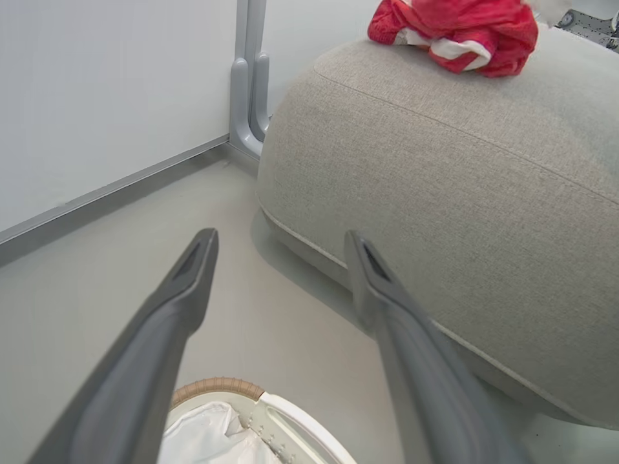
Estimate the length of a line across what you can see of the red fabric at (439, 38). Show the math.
Physical size ≈ 17.8 cm
Opposite edges: (370, 38), (536, 38)
Size in the image = 536 - 370 = 166 px
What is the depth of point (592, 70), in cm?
40.4
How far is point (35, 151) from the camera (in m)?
0.42
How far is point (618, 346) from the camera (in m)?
0.27
